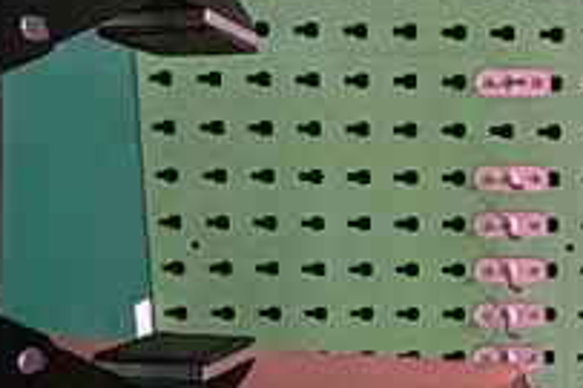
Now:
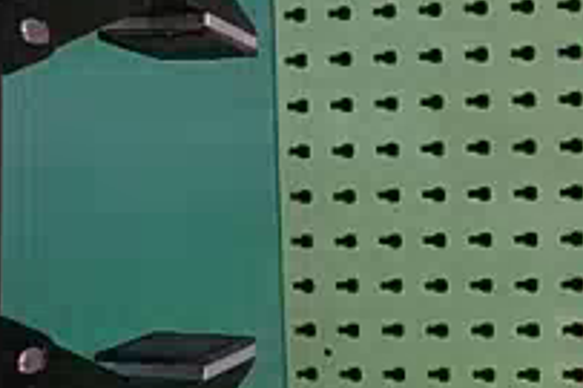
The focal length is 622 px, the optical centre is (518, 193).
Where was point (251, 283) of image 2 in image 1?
[105, 167]
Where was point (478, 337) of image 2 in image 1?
[354, 231]
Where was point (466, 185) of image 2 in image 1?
[343, 70]
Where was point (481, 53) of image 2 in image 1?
out of view
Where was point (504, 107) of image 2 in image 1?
out of view
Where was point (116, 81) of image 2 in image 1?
out of view
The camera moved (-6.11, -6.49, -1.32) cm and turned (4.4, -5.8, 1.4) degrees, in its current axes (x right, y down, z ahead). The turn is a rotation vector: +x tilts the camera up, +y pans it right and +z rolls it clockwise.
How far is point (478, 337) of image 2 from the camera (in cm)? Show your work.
Match in image 1: (354, 231)
Lens distortion: small
With the camera's turn undone = (354, 231) rotated by (-4.4, 5.8, -1.4) degrees = (420, 281)
Disparity in x = 420 - 478 = -58 px
Pixels from centre = 420 - 518 = -98 px
Depth = (focal length × move right - pixels from centre × move ahead) / disparity = (622 × (-6.11) - (-98) × (-1.32)) / (-58) = (-3800.42 - 129.36) / (-58) = -3929.78 / (-58) = 67.8 cm
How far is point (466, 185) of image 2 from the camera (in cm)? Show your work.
Match in image 1: (343, 70)
Lens distortion: small
With the camera's turn undone = (343, 70) rotated by (-4.4, 5.8, -1.4) degrees = (409, 125)
Disparity in y = 125 - 185 = -60 px
Pixels from centre = 125 - 193 = -68 px
Depth = (focal length × move down - pixels from centre × move ahead) / disparity = (622 × (-6.49) - (-68) × (-1.32)) / (-60) = (-4036.78 - 89.76) / (-60) = -4126.54 / (-60) = 68.8 cm
